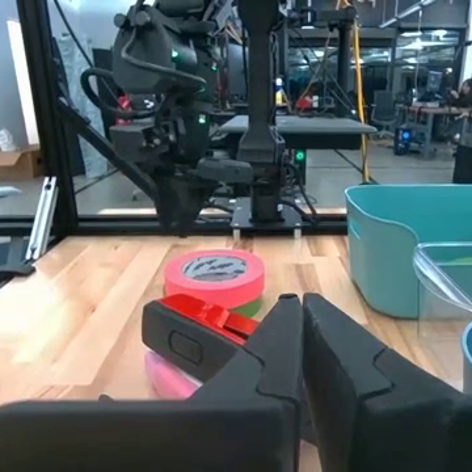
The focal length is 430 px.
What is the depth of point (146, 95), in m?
0.431
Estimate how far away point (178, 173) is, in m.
0.478
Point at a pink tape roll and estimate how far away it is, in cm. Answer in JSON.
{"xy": [218, 274], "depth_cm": 49.3}
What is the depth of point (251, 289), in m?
0.480
